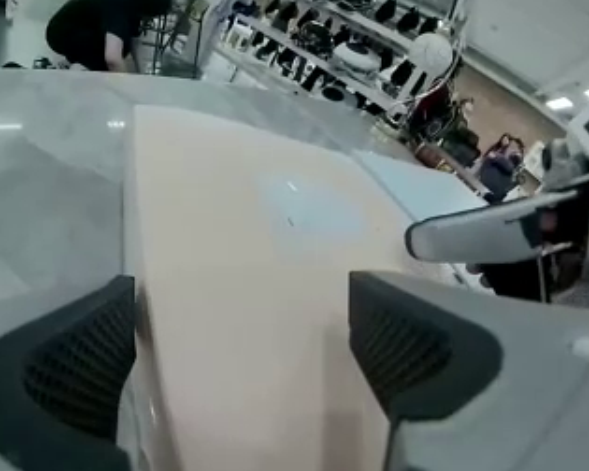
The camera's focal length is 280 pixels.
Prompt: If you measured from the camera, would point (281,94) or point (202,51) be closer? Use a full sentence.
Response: Of point (281,94) and point (202,51), nearest the camera position is point (281,94).

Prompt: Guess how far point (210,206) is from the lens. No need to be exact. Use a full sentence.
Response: The estimated depth of point (210,206) from the camera is 125 mm.

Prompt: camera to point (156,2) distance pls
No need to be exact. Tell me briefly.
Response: The depth at point (156,2) is 998 mm.

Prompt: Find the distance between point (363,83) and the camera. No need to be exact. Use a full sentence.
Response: The distance from the camera to point (363,83) comes out to 1816 mm.

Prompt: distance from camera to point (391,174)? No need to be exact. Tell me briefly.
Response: From the lens, point (391,174) is about 347 mm away.

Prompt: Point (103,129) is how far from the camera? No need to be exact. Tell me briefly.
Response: The distance between the lens and point (103,129) is 211 mm.

